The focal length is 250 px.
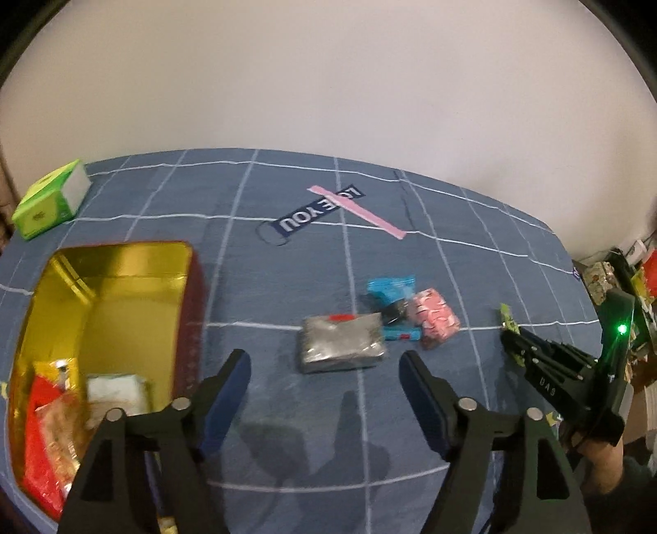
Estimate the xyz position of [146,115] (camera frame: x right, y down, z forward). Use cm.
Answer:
(-30.2, -28.6, 27.7)

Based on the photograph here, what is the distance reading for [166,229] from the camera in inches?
9.33

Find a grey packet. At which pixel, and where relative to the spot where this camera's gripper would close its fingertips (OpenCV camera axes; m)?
[343, 343], offset (0.014, 0.007, 0.042)

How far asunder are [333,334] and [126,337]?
176 millimetres

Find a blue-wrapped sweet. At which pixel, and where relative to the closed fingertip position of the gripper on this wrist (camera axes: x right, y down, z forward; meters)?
(390, 290), offset (0.056, -0.029, 0.076)

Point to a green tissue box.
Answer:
(49,201)

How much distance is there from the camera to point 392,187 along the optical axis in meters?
0.354

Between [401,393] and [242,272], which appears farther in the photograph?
[242,272]

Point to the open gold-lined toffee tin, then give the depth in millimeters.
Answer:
[136,251], 168 millimeters

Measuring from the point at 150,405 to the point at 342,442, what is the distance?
146mm

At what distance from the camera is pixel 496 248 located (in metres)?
0.324

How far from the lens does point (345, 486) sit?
0.439 ft

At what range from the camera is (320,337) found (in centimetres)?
17.2

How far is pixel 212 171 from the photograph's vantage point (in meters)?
0.308

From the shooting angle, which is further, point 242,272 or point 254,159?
point 254,159

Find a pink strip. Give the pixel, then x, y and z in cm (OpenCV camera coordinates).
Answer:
(361, 212), at (4.7, -8.8, 30.2)

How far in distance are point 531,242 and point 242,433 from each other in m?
0.552

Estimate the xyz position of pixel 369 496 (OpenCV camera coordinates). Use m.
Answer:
(0.032, 0.153, 0.130)

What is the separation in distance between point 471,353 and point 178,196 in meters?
0.381

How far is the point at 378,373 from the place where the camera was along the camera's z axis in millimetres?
190

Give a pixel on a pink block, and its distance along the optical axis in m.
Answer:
(435, 318), 0.200 m

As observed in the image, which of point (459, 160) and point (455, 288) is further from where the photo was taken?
point (459, 160)

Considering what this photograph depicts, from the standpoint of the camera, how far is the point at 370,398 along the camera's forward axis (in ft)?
0.580
